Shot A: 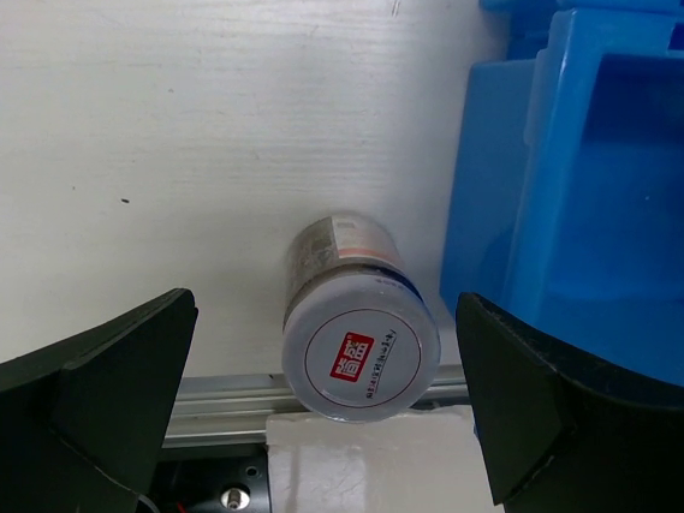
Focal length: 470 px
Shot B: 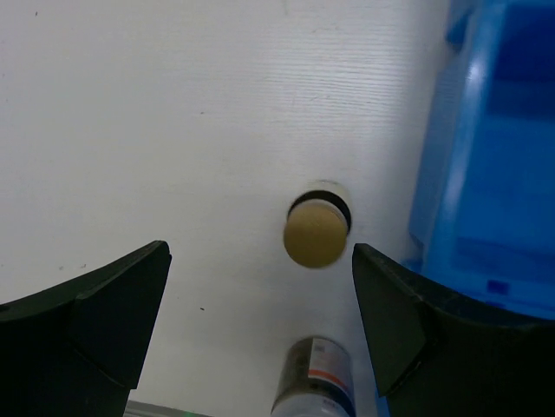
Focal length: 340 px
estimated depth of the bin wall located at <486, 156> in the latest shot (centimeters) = 26
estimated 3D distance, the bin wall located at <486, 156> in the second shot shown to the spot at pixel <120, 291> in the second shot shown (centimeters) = 28
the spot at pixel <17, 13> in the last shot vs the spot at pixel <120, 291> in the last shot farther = spot at pixel <17, 13> in the last shot
